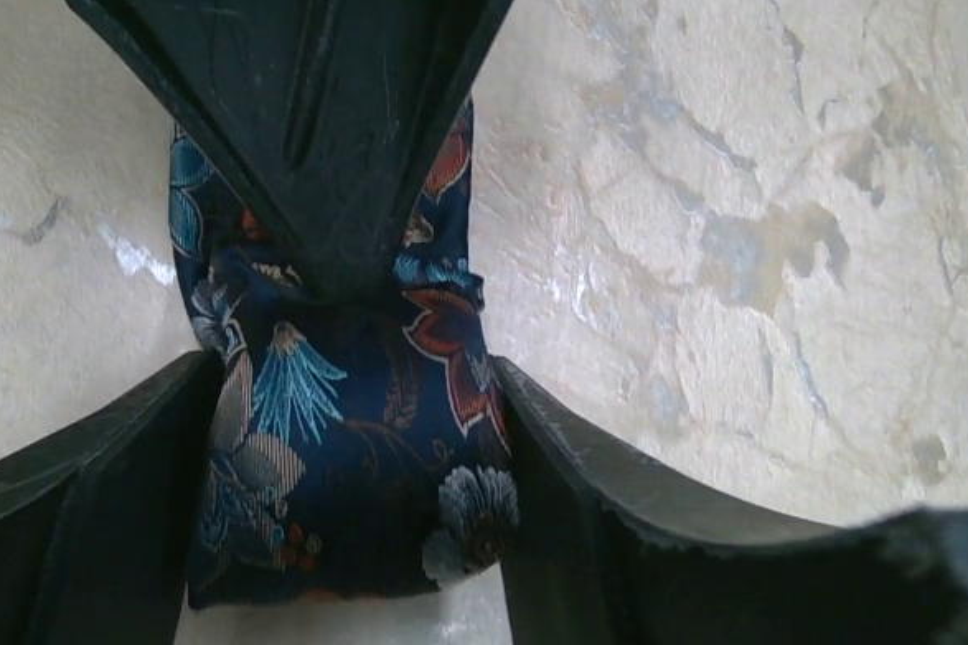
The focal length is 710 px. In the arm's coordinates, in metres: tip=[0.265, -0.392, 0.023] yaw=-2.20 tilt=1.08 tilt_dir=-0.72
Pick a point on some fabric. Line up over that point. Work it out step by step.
Fabric: pixel (360, 497)
Going straight down, the gripper lands at: (346, 369)
Gap right in the image ≈ -0.003 m
Gap up in the image ≈ -0.022 m
Image right, in the arm's axes = (cos(yaw), sin(yaw)) = (cos(-2.20), sin(-2.20)) = (-0.589, -0.808)
Image up, in the arm's axes = (-sin(yaw), cos(yaw)) = (0.808, -0.589)
Move = gap right × image right + gap up × image up = -0.003 × (-0.589, -0.808) + (-0.022) × (0.808, -0.589) = (-0.016, 0.015) m
New position = tip + move = (0.265, -0.392) + (-0.016, 0.015) = (0.249, -0.377) m
Length of the move = √((-0.016)² + 0.015²) = 0.022 m
Lined up before moving (within 0.02 m)? 0.022 ≥ 0.02, so no
